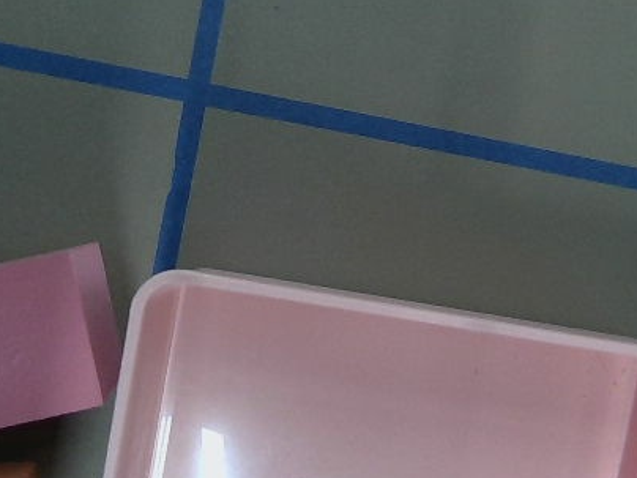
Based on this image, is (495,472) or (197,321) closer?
(197,321)

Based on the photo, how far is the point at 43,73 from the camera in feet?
1.031

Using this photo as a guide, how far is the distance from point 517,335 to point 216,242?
14.3 centimetres

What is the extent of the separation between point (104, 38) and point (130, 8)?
0.057 ft

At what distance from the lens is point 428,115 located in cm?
33.8

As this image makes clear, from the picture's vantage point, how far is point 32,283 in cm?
26.4

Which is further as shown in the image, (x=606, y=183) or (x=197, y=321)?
(x=606, y=183)

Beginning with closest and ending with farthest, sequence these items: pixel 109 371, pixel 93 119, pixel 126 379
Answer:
pixel 126 379 → pixel 109 371 → pixel 93 119

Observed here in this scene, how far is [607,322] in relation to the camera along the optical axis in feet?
1.168

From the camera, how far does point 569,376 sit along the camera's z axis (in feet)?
1.159

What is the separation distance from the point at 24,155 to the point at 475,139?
0.204 meters

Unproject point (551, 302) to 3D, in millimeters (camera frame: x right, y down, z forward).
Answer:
(109, 30, 352)

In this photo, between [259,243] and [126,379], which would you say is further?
[259,243]

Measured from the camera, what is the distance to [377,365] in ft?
1.119

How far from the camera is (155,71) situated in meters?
0.321

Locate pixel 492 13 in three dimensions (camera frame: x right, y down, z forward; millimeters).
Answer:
(79, -103, 338)

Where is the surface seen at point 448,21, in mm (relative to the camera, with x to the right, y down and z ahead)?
(59, -99, 336)

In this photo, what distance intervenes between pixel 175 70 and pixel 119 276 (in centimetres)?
9.6

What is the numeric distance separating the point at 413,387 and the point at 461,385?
2.2 centimetres

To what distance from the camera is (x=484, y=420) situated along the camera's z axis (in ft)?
1.146

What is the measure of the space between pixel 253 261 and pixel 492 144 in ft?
0.404

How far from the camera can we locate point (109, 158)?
321 millimetres

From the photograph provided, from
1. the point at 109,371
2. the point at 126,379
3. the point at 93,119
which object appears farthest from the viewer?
the point at 93,119
